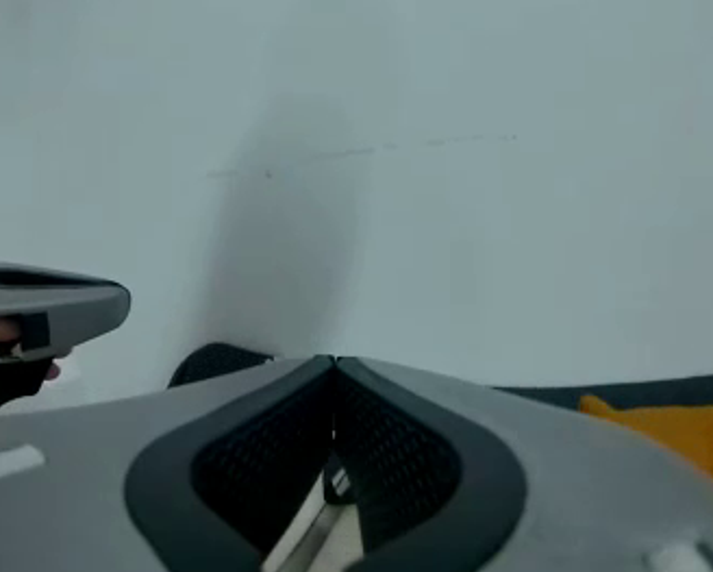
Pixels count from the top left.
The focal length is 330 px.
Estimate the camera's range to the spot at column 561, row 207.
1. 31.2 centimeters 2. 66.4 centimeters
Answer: 1
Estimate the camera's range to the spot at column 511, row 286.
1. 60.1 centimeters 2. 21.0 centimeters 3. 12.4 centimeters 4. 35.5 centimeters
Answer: 4
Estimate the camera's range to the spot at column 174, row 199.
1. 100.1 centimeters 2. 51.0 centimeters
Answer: 2
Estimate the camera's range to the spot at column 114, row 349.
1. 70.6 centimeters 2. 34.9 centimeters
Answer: 1
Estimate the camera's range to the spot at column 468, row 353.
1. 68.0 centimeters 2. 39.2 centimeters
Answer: 2
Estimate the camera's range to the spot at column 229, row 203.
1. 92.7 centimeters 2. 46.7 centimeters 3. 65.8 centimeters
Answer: 2
